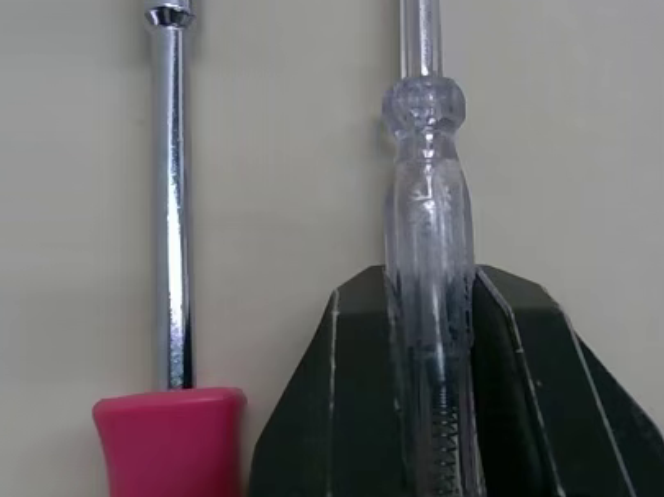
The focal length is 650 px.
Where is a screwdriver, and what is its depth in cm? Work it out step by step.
Location: (430, 264)
Edge pixels: (386, 218), (469, 213)
Span in pixels = √((469 - 386)² + (218 - 213)²) = 83 px
True span ≈ 1.3 cm
Depth = focal length × true span / span in pixels = 650 × 1.3 / 83 = 10.2 cm
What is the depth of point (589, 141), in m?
0.11
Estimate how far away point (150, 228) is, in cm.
10.4
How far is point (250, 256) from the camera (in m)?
0.10
